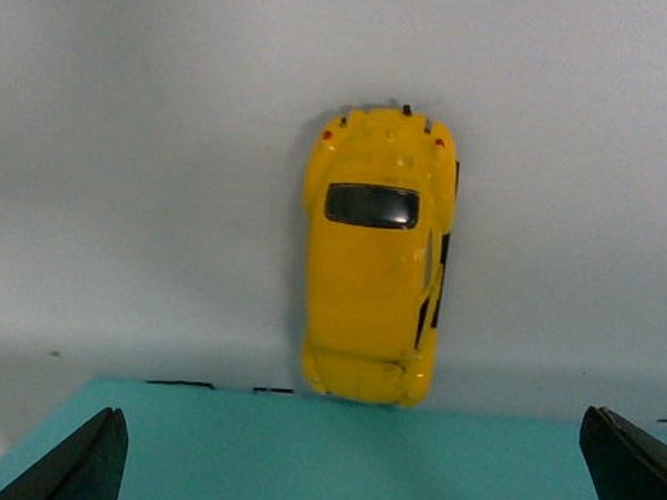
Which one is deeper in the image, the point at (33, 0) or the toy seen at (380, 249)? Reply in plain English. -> The point at (33, 0) is the farther one.
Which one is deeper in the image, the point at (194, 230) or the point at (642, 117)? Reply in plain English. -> The point at (194, 230) is the farther one.
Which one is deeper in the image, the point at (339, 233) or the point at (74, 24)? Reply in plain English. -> The point at (74, 24) is the farther one.
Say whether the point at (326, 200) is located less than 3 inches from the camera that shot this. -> no
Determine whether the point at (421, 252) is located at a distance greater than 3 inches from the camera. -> yes
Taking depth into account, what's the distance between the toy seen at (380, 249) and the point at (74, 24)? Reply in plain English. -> Around 5.2 inches.
